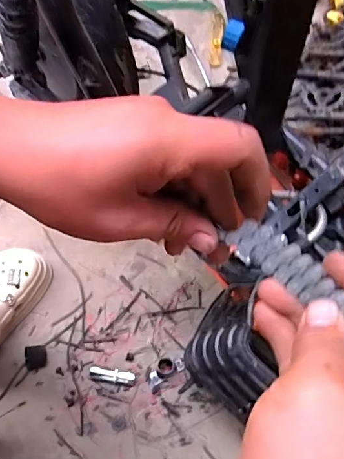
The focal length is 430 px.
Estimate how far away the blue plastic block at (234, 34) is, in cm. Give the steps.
Edges: (238, 20), (226, 51)
Actual size: about 3.9 cm
Size in the image = sqrt((238 - 226)^2 + (51 - 20)^2) = 33 px
Distance from the camera = focal length * actual size / size in the image = 430 * 3.9 / 33 = 50.8 cm
